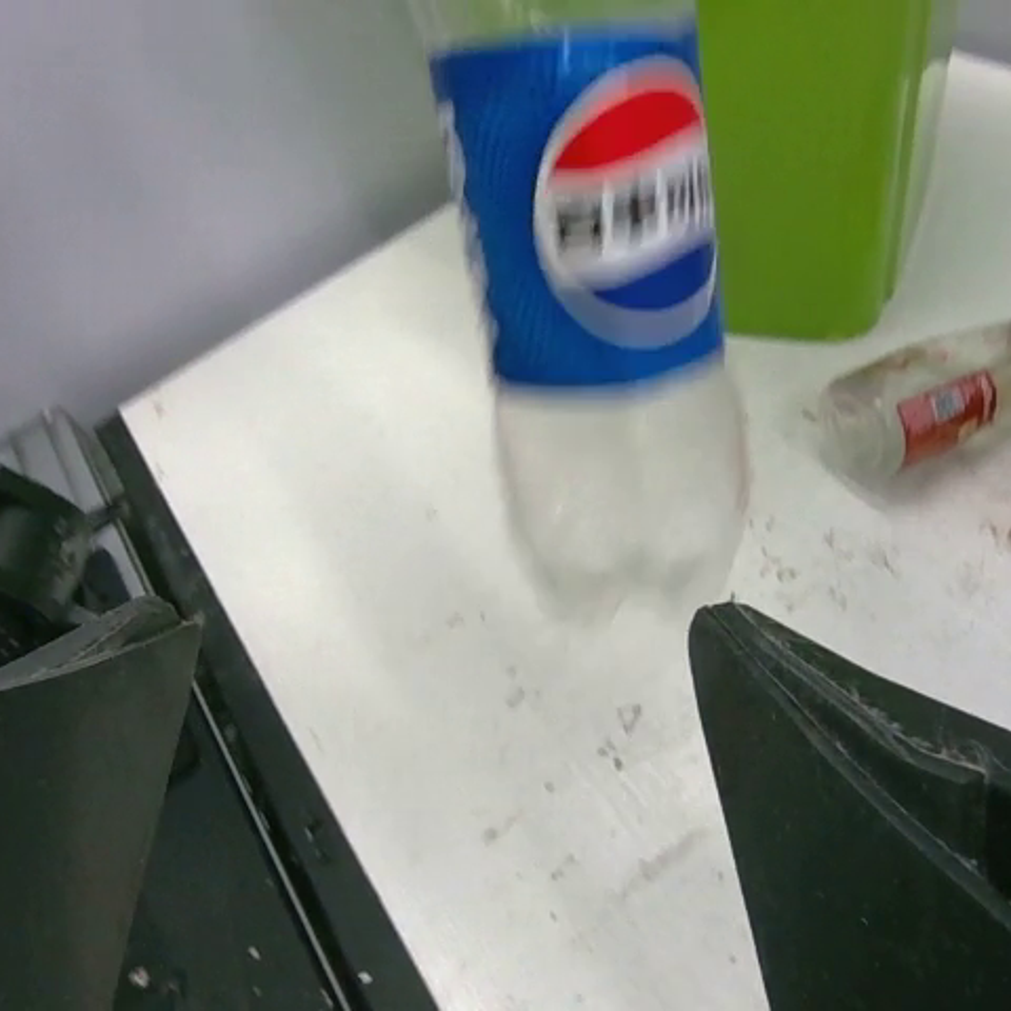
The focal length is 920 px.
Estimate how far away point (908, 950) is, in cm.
8.0
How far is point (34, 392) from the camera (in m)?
0.737
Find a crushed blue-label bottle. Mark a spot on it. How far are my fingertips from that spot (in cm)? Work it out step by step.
Where the fingertips would meet: at (438, 616), depth ≈ 14.9 cm
Crushed blue-label bottle: at (571, 106), depth ≈ 16.6 cm
Ahead = object depth - fingertip depth = 16.6 - 14.9 = 1.7 cm
Right of the fingertips ≈ 2.4 cm
Down from the fingertips ≈ -9.1 cm
Straight-line distance = √(ahead² + right² + down²) = √(1.7² + 2.4² + (-9.1)²) = 9.6 cm
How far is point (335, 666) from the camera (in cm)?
51.7
